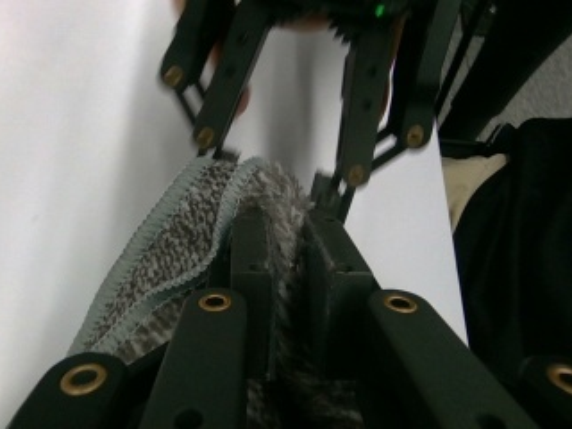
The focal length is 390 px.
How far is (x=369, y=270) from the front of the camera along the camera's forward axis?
0.078m

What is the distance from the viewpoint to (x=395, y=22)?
124 millimetres

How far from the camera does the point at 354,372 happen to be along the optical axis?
8.1 centimetres

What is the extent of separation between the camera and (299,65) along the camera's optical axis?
229 mm

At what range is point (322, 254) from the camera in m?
0.085

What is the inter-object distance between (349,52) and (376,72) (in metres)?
0.013

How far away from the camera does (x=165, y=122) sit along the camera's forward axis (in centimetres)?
20.4

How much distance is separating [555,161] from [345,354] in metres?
0.340

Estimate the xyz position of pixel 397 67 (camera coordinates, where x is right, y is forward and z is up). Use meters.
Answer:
(0.039, 0.141, 0.052)

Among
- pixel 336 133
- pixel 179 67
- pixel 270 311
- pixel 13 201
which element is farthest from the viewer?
pixel 336 133

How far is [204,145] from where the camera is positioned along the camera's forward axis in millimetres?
138

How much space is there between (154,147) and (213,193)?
0.109m

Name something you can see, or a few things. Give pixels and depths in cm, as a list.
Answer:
- cloth [227,222]: 9.8 cm

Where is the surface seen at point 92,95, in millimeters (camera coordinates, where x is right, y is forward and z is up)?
(-106, 201, 65)

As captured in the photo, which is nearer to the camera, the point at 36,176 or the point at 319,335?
the point at 319,335

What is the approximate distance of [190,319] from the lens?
0.209 ft

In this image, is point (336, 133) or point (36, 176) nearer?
point (36, 176)

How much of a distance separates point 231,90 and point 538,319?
25.3 cm
